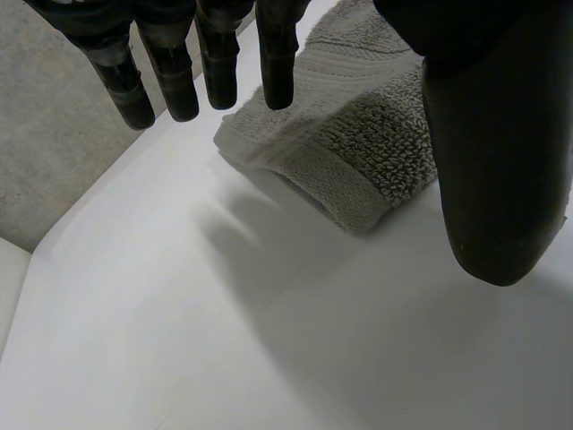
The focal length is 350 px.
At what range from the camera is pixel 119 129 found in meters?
0.58

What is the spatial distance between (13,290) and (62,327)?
21.8 centimetres

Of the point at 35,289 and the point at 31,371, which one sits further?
the point at 35,289

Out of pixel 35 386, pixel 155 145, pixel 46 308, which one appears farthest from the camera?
pixel 155 145

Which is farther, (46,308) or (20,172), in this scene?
(20,172)

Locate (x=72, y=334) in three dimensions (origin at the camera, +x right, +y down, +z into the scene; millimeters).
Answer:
(-171, 93, 278)

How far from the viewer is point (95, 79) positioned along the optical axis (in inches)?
21.36

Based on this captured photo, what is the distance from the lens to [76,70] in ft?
1.73

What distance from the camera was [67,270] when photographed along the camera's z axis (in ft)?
1.25

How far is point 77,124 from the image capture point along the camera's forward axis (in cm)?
55.1

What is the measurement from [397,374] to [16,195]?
62.7 cm

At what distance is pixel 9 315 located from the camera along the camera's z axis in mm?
402

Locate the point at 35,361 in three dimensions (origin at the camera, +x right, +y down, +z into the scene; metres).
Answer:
(-0.210, 0.120, 0.290)

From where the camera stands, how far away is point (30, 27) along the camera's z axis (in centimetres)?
48.8

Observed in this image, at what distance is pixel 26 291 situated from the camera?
16.98 inches

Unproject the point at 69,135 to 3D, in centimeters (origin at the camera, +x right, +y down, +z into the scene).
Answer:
(-34.4, -13.0, 55.0)

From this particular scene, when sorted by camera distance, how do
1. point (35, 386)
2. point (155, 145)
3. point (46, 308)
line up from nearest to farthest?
1. point (35, 386)
2. point (46, 308)
3. point (155, 145)

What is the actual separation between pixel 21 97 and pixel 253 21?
1.257 feet

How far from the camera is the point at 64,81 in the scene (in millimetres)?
524

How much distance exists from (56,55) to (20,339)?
15.86 inches

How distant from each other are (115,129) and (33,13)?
0.18 meters

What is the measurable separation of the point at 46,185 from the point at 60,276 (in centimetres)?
24.8

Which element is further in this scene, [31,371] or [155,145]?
[155,145]
